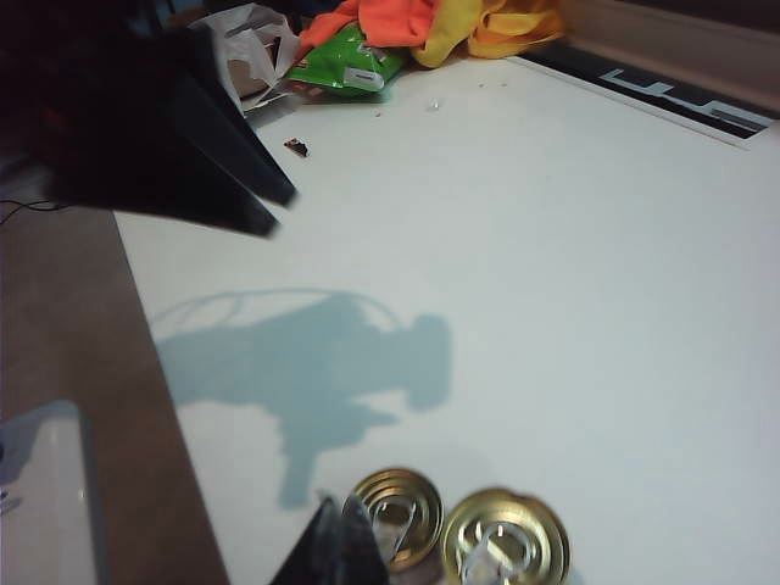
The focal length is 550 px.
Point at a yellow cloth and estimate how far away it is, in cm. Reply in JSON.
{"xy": [510, 24], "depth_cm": 76.8}
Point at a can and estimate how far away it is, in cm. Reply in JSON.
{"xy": [502, 536], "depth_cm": 23.7}
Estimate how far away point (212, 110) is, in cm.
23.6
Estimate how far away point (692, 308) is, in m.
0.394
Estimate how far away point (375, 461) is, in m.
0.354
